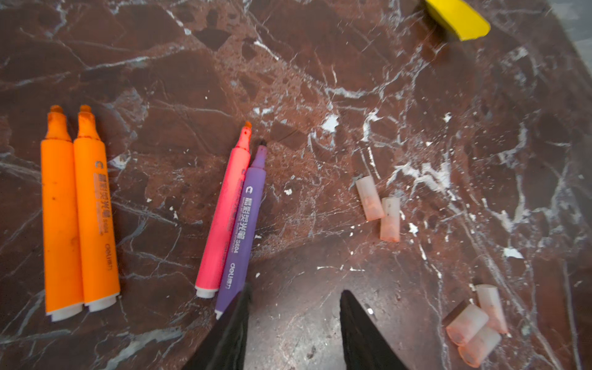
**Question:** If you kept only the pixel columns with index below width / 2, would the orange pen at [95, 220] still be visible?
(a) no
(b) yes
**Answer:** b

**Question:** Using a heat-style depth colormap where near is light and far is dark, would the orange pen at [95, 220] or the pen cap at [364, 184] be the lighter patch? Select the orange pen at [95, 220] or the pen cap at [364, 184].
(a) the pen cap
(b) the orange pen
**Answer:** b

**Question:** For a person standing opposite the camera and facing it, which side of the orange pen at [95, 220] is the pen cap at [364, 184] on from their point of view, left or right?
(a) left
(b) right
**Answer:** a

**Question:** When the purple pen at [245, 224] and the pen cap at [364, 184] are slid together sideways, which edge of the purple pen at [245, 224] makes contact, right or left?
(a) right
(b) left
**Answer:** a

